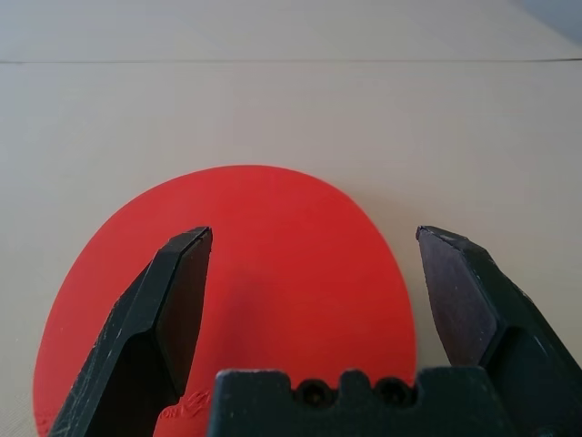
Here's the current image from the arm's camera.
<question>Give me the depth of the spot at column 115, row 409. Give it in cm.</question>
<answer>It's about 6.5cm away.</answer>
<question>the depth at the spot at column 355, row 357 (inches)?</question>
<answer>Somewhere near 4.9in.</answer>
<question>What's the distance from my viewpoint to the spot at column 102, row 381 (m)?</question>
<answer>Roughly 0.063m from the viewpoint.</answer>
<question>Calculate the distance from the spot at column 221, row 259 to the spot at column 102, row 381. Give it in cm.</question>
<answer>9.0cm</answer>
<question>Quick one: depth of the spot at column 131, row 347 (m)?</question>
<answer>0.071m, roughly.</answer>
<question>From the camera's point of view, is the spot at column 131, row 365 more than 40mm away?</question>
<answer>yep</answer>
